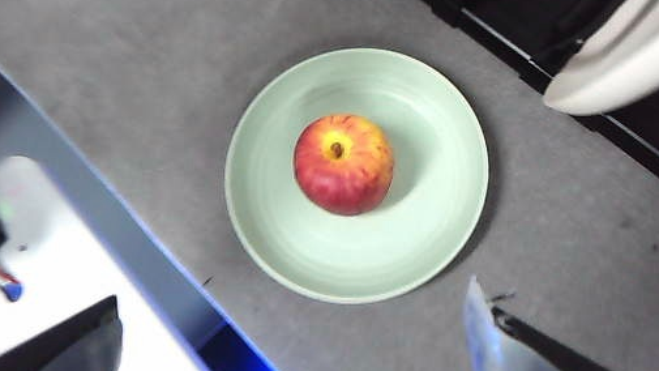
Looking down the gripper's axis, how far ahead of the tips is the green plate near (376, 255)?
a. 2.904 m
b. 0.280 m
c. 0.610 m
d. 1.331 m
b.
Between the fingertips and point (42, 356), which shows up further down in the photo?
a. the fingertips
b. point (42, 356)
b.
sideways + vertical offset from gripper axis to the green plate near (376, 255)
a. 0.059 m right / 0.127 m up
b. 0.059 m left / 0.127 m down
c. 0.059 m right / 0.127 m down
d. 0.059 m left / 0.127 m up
c.
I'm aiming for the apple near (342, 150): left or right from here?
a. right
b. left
a.
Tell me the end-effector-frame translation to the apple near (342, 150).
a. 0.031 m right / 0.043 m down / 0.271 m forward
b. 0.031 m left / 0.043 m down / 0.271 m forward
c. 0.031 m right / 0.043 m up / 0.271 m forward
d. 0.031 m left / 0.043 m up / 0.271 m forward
a.
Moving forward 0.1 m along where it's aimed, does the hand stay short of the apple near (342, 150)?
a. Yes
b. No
a.
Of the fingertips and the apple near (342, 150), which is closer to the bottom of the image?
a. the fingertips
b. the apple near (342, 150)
a.
